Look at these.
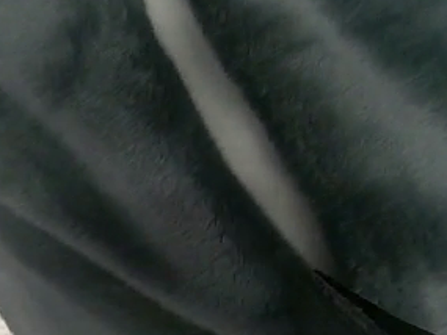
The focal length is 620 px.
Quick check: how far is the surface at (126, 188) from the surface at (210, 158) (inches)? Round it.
1
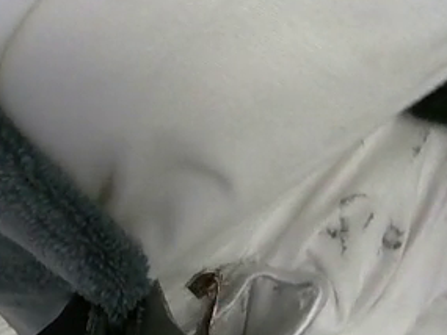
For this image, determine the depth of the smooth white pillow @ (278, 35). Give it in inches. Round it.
5
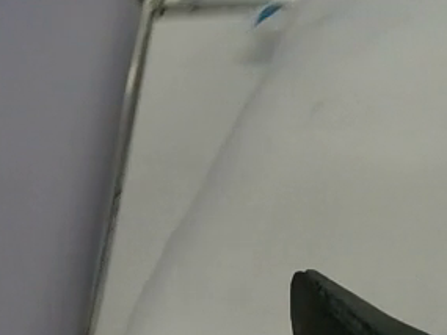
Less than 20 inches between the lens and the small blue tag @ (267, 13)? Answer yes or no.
no
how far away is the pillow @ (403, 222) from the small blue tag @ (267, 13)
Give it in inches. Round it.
11
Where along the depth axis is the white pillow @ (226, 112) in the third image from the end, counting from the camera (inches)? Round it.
6
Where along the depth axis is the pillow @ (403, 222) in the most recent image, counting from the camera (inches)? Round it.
16
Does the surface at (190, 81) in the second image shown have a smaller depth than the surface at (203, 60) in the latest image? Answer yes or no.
yes
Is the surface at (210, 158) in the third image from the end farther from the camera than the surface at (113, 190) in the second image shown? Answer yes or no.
yes
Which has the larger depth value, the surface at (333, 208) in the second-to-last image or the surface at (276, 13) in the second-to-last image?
surface at (333, 208) in the second-to-last image
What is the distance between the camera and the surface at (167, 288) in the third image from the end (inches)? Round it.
6
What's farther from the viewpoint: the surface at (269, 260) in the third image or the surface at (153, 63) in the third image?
surface at (153, 63) in the third image
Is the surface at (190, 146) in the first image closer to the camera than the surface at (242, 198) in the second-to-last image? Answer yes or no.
no
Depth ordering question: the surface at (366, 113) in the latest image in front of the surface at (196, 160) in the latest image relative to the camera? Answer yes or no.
yes
